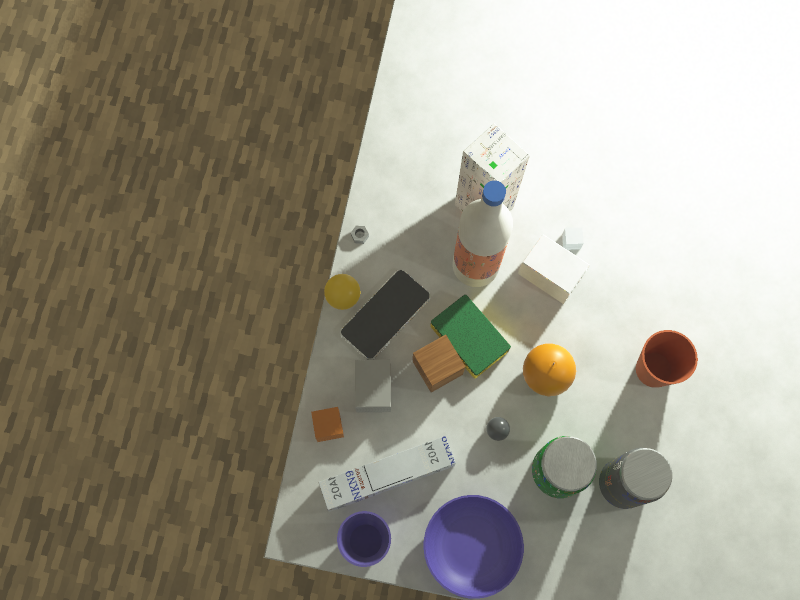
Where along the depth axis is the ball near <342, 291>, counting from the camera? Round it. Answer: The depth is 144 cm.
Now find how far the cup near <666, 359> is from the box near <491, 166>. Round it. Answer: Just about 42 cm.
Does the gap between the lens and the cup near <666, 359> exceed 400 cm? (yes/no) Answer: No.
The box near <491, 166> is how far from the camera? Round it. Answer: It's about 134 cm away.
